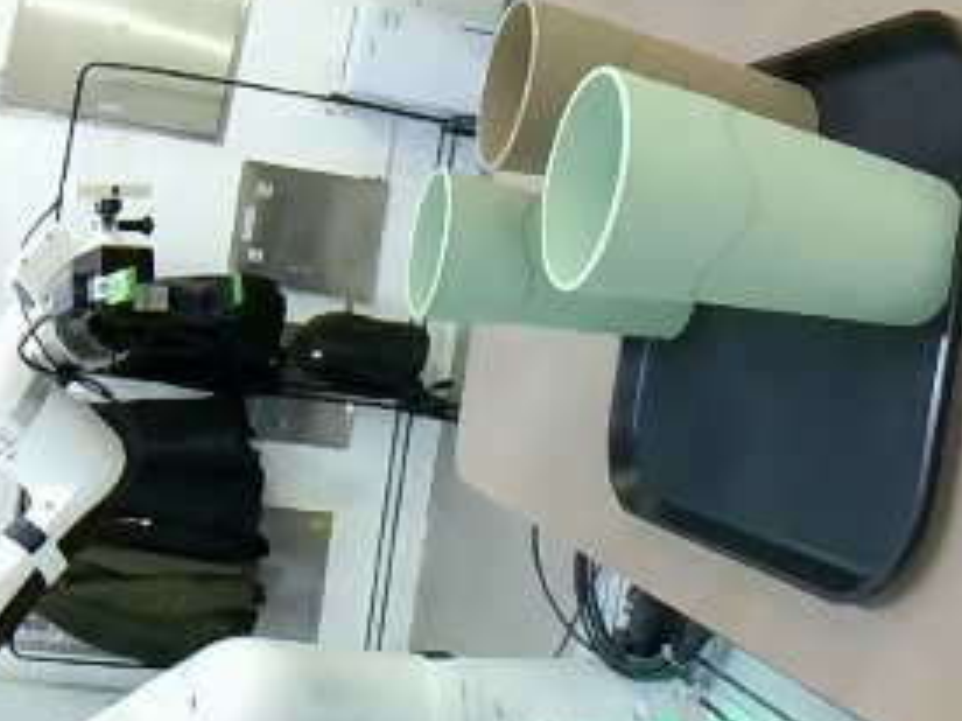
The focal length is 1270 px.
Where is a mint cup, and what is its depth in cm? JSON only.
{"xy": [683, 201], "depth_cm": 43.9}
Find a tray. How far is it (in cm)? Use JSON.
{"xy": [781, 439], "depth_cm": 62.7}
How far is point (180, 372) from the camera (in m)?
4.01
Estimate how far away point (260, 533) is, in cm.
436.9
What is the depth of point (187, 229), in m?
4.14
